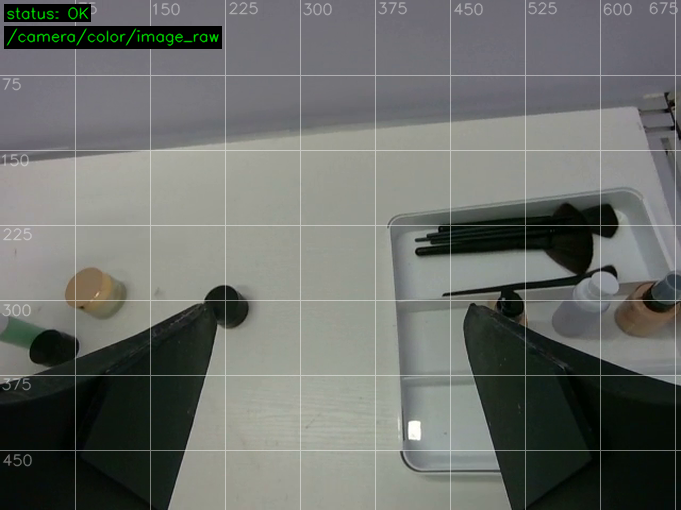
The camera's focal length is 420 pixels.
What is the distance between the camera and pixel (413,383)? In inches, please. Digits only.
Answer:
16.6
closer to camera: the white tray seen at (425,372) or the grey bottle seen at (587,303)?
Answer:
grey bottle
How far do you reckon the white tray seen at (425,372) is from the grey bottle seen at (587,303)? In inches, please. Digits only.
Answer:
6.5
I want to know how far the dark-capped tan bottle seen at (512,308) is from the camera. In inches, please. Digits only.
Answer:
13.8
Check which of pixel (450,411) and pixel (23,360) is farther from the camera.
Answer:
pixel (23,360)
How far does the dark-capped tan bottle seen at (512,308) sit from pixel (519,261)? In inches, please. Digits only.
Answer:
5.1
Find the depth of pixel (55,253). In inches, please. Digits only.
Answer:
24.9
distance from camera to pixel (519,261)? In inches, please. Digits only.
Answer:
18.1
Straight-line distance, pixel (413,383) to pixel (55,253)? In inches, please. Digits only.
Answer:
22.1
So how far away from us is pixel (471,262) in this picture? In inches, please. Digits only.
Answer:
18.6
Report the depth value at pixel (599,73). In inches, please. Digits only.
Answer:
20.7
